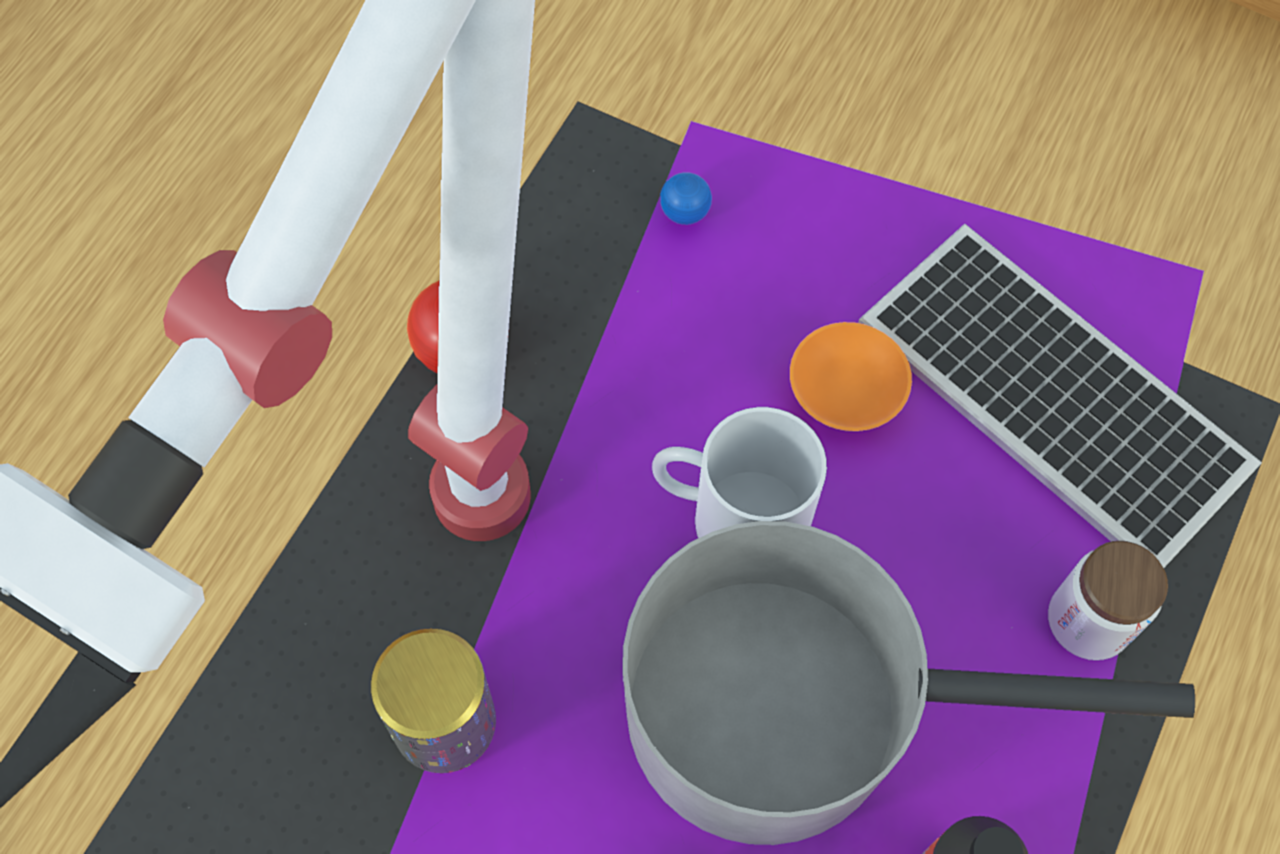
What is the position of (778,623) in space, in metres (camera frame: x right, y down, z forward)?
(0.102, 0.145, 1.131)

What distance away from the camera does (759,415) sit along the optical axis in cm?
109.0

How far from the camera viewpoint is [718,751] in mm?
1090

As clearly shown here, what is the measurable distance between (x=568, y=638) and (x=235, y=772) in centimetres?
25.4

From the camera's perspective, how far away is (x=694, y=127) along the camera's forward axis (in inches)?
52.12

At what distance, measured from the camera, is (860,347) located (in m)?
1.222

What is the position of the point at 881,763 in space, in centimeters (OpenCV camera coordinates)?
(17.2, 23.9, 108.7)

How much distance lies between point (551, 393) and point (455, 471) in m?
0.178

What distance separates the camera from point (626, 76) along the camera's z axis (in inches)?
97.20

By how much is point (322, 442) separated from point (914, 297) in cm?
117.6

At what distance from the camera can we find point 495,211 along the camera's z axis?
848mm

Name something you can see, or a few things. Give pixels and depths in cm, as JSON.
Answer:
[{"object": "keyboard", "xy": [1061, 397], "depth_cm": 119.8}, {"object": "jar", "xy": [1108, 600], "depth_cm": 104.6}]

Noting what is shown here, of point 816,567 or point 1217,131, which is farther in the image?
point 1217,131

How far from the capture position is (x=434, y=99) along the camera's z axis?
244.6cm

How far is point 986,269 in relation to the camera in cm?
124.6

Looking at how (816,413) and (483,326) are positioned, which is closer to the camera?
(483,326)

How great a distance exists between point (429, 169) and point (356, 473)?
1288 millimetres

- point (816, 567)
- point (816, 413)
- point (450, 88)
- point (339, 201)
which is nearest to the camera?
point (339, 201)
